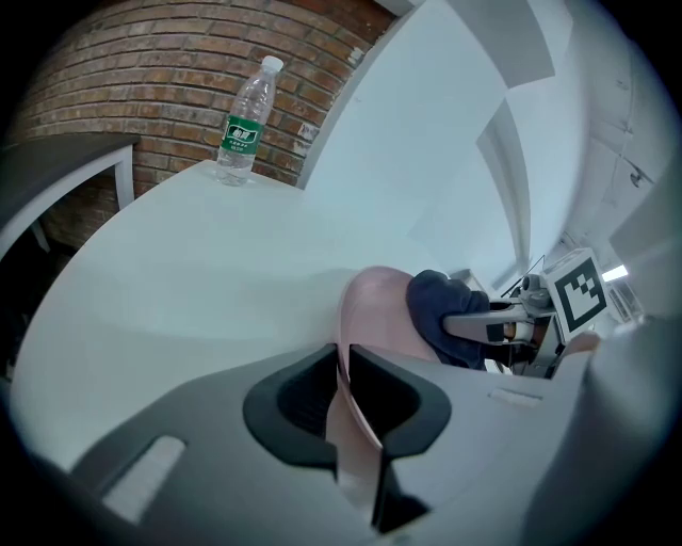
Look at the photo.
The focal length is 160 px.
Q1. Estimate the camera's range to the cloth at (441, 315).
[1] 4 inches
[2] 13 inches
[3] 7 inches
[4] 23 inches
A1. [3]

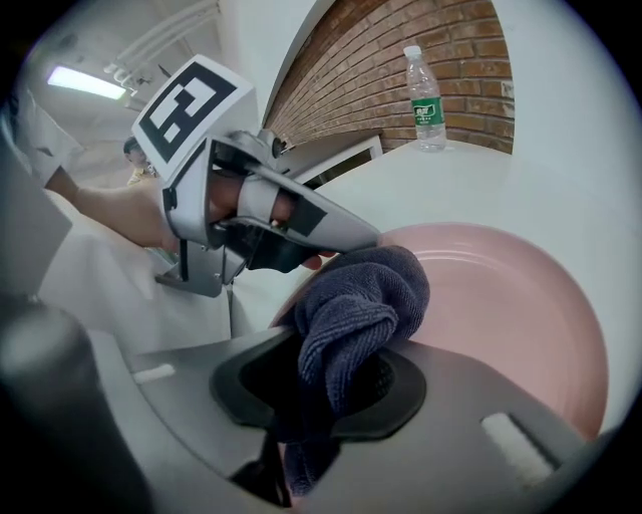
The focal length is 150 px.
Q2. Estimate the camera's range to the spot at pixel (356, 281).
[1] 4 inches
[2] 2 inches
[3] 1 inch
A2. [1]

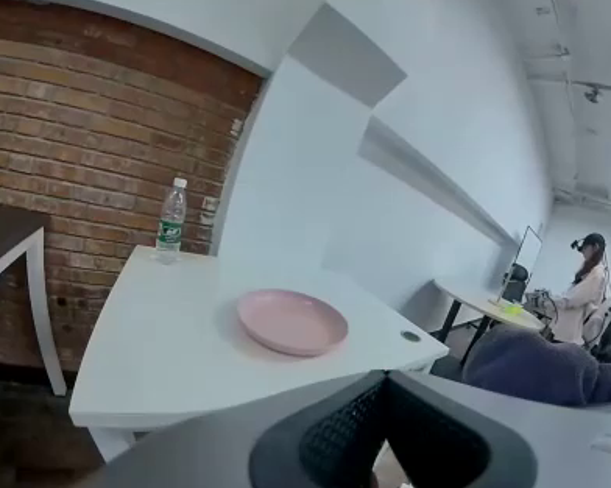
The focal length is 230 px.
Q3. Estimate the camera's range to the plate at (295, 323).
[1] 13 inches
[2] 21 inches
A3. [2]

